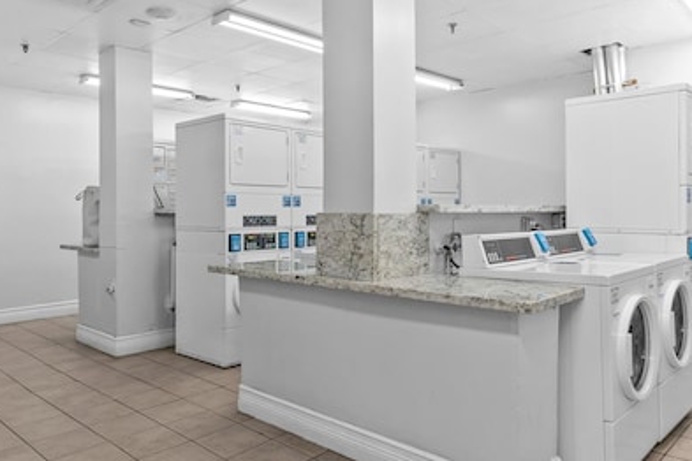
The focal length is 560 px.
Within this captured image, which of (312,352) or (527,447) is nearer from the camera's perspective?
(527,447)

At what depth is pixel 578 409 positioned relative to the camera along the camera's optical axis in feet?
9.00

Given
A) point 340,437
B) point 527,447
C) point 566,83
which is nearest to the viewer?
point 527,447

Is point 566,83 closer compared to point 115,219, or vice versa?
point 115,219

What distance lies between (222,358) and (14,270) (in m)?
3.62

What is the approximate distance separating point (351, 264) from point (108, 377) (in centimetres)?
257

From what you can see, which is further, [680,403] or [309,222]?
[309,222]

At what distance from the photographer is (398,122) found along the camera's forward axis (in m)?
3.11

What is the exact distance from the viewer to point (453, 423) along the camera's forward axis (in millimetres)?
2636

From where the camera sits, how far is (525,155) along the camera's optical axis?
692 centimetres

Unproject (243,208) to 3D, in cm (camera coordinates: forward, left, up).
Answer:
(467, 85, 19)

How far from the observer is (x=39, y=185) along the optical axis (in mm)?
6884

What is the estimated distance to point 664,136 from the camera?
385cm

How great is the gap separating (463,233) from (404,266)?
1.03 metres

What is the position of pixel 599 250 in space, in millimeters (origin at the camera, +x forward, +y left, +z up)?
(4097, -1800, -134)

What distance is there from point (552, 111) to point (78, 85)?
5642mm

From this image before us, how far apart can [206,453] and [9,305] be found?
15.9 ft

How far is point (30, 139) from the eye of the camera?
22.2 feet

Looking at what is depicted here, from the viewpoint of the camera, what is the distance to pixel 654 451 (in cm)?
319

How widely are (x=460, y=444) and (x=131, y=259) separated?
3736 millimetres

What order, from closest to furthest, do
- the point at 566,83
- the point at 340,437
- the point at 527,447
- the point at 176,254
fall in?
the point at 527,447 → the point at 340,437 → the point at 176,254 → the point at 566,83

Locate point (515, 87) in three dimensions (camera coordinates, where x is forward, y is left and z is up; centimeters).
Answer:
(697, -210, 179)

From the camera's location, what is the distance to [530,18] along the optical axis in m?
4.60
